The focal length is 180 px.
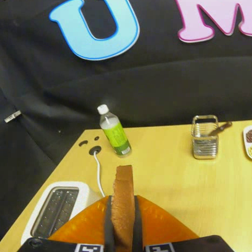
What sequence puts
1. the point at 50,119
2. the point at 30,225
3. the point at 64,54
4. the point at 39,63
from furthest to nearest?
the point at 50,119 → the point at 39,63 → the point at 64,54 → the point at 30,225

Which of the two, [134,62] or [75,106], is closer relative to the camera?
[134,62]

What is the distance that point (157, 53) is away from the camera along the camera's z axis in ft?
1.77

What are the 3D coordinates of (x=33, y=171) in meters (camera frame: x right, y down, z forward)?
(-0.515, 0.289, 0.872)

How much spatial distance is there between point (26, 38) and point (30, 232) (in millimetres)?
827

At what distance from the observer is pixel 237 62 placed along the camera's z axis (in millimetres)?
466

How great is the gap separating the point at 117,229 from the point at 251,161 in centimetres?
46.4

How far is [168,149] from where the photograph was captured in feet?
1.86

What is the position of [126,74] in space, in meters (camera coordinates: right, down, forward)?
(0.002, -0.215, 0.631)

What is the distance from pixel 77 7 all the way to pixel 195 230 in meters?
0.84

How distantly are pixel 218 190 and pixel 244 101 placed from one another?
1.287ft

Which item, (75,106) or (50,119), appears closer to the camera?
(75,106)

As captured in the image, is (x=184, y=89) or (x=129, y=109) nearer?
(x=184, y=89)

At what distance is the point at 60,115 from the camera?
863mm

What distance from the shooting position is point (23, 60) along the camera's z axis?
705 millimetres

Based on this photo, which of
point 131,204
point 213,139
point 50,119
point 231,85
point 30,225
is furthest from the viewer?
point 50,119

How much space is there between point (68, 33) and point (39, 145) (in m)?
0.70

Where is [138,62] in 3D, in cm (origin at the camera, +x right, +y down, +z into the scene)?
(4.4, -25.4, 58.4)

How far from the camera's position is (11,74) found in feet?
2.52

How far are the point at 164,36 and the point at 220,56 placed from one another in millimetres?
195

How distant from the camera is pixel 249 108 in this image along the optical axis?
1.811 ft

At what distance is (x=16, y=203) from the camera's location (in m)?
0.72

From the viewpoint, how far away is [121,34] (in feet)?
1.73
